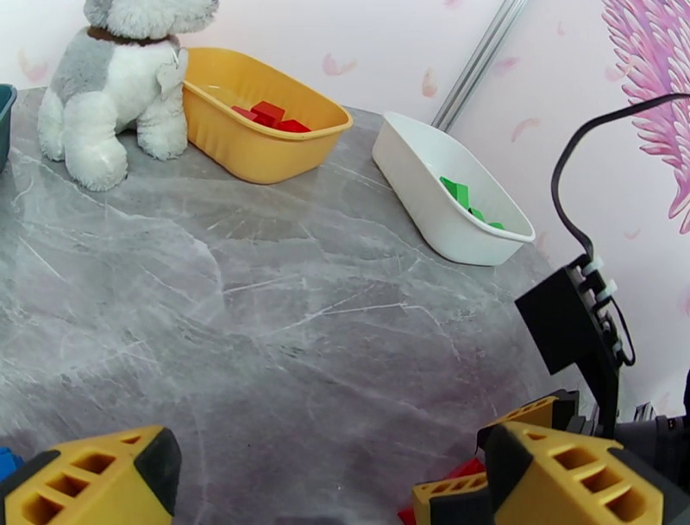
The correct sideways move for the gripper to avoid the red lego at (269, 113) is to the right.
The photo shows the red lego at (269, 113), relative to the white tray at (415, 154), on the left.
